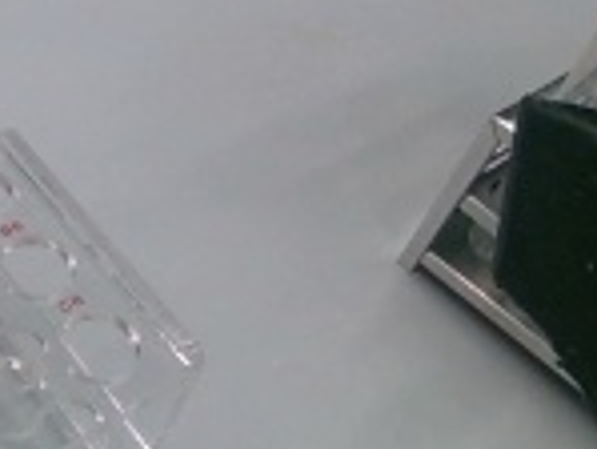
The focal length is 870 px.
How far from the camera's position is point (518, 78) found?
45.7 centimetres

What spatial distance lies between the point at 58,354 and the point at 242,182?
169 millimetres

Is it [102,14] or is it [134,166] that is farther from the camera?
[102,14]

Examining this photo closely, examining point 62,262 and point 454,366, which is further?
point 454,366

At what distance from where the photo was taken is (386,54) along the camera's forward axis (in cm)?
43.5

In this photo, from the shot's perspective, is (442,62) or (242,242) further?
(442,62)

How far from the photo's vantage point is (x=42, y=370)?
17.6cm

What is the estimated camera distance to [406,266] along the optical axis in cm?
33.6

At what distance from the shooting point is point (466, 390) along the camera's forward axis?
31.0cm

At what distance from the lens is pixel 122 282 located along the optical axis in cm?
19.6

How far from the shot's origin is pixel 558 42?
0.49 meters

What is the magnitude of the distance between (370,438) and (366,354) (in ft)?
0.10

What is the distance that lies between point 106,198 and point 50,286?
122mm

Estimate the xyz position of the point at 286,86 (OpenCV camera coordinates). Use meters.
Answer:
(-0.006, -0.061, 0.391)

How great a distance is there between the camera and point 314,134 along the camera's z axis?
374 mm

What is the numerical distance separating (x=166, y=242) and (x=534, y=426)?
132 millimetres

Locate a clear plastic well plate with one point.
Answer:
(22, 358)

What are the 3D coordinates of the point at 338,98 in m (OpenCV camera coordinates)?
(0.016, -0.056, 0.397)
